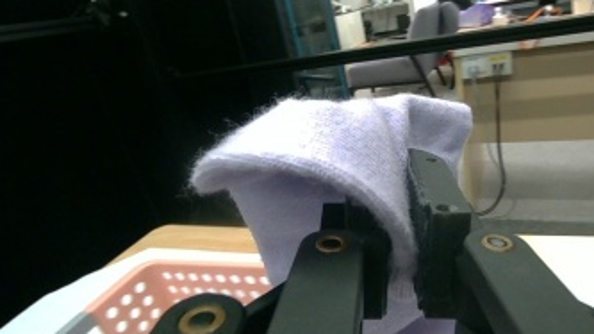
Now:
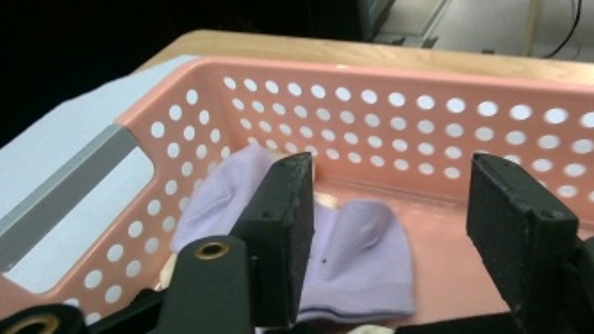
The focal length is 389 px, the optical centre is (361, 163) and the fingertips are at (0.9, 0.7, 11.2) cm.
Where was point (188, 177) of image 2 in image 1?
out of view
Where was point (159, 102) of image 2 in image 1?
[116, 293]
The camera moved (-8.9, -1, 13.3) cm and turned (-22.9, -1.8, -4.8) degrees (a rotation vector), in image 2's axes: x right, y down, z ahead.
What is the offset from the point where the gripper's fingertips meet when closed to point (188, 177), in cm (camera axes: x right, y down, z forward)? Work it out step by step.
Match in image 1: out of view, so can't triangulate
Depth ≈ 23.3 cm
Right of the camera = (x − centre x) × depth / focal length = (188 − 361) × 23.3 / 389 = -10.4 cm
Down from the camera = (y − centre y) × depth / focal length = (177 − 163) × 23.3 / 389 = 0.8 cm
From the fingertips = (right, down, depth) − fingertips = (-10.4, 0.8, 23.3) − (0.9, 0.7, 11.2) = (-11.3, 0.1, 12.1) cm
Between the fingers? no
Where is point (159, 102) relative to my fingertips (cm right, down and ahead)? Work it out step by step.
Match in image 1: (116, 293)
Lens distortion: small, but the parallax is too slight for a reliable depth
Depth ≈ 21.1 cm
Right of the camera = (x − centre x) × depth / focal length = (159 − 361) × 21.1 / 389 = -11.0 cm
Down from the camera = (y − centre y) × depth / focal length = (102 − 163) × 21.1 / 389 = -3.3 cm
From the fingertips = (right, down, depth) − fingertips = (-11.0, -3.3, 21.1) − (0.9, 0.7, 11.2) = (-11.9, -4.0, 9.9) cm
Between the fingers? no
